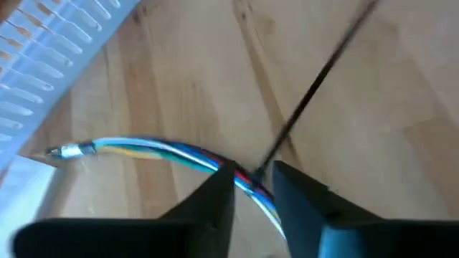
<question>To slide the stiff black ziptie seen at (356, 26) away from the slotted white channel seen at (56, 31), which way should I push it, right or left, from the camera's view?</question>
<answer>Right</answer>
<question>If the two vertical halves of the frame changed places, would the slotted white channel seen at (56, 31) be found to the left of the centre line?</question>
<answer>No</answer>
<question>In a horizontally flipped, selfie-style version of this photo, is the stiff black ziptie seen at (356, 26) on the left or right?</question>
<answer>Left</answer>
